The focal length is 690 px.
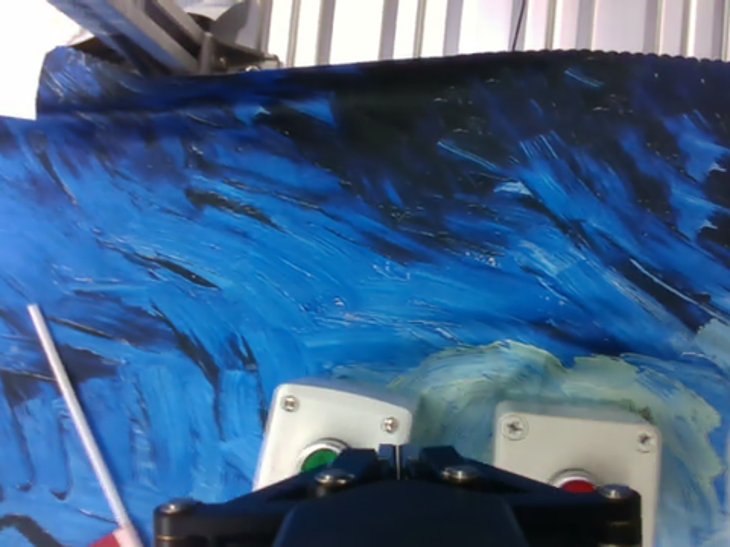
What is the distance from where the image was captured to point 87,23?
31.2cm

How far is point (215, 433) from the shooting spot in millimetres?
426

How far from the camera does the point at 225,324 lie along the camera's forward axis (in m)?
0.430

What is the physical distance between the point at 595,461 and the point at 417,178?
0.636 ft

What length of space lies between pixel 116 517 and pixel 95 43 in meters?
0.281

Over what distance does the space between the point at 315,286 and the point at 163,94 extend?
142 mm

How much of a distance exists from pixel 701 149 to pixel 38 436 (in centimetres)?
43.8

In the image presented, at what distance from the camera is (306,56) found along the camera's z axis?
0.430m

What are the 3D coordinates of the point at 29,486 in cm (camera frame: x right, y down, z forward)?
(-20.5, 13.1, 43.9)

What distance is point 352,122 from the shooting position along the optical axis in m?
0.426

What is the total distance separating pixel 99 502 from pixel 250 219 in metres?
0.194

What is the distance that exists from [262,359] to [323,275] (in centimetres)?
6.3

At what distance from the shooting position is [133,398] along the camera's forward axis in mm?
435

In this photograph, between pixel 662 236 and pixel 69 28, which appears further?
pixel 69 28

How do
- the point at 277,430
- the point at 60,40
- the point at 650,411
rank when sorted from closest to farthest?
the point at 277,430 → the point at 650,411 → the point at 60,40

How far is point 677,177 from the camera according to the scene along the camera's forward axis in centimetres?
39.6

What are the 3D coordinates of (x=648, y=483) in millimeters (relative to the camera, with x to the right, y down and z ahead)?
(130, 97, 310)

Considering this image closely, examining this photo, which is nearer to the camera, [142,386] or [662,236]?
[662,236]

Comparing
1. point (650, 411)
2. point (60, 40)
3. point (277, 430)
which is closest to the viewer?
point (277, 430)

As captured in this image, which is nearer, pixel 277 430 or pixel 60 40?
pixel 277 430

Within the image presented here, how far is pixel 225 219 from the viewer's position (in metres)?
0.434

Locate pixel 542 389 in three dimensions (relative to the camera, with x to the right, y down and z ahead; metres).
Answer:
(0.104, 0.068, 0.399)

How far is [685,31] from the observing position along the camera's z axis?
1.313ft
